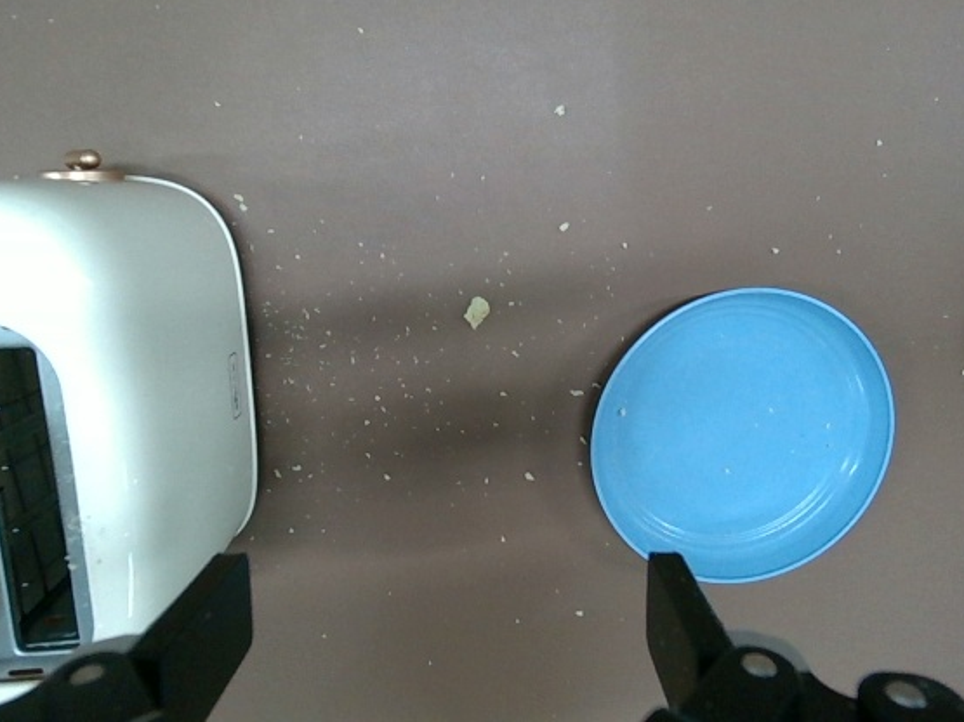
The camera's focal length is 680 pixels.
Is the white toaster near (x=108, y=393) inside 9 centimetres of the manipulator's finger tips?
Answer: no
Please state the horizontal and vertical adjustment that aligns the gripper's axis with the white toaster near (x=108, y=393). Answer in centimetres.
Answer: left: 13.8 centimetres, then up: 2.3 centimetres
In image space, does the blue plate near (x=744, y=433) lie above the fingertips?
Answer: yes
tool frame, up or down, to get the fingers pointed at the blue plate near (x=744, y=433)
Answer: down
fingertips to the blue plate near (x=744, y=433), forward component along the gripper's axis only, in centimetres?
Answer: 27.8 centimetres
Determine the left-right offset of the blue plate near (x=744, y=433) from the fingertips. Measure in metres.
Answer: right: 0.176 metres
